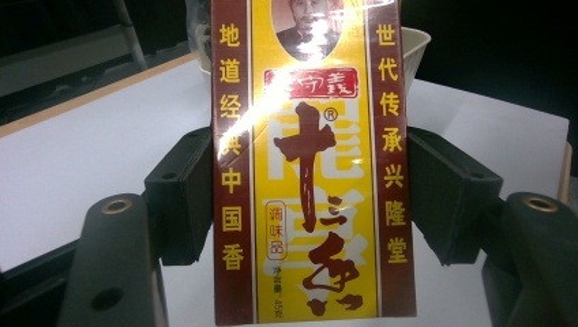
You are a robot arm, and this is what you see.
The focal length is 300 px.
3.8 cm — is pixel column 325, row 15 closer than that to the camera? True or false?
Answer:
False
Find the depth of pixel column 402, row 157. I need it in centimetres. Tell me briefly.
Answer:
Along the camera's viewing axis, pixel column 402, row 157 is 8.2 cm out.
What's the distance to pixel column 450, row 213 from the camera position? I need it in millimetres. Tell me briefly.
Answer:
Pixel column 450, row 213 is at a depth of 65 mm.
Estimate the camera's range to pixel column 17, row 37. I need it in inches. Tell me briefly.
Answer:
The estimated depth of pixel column 17, row 37 from the camera is 60.2 in.
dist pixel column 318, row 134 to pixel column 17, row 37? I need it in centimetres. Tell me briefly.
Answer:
Pixel column 17, row 37 lies at a distance from pixel column 318, row 134 of about 212.7 cm.
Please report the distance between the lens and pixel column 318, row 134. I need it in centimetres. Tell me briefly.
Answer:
From where the picture was taken, pixel column 318, row 134 is about 8.2 cm away.
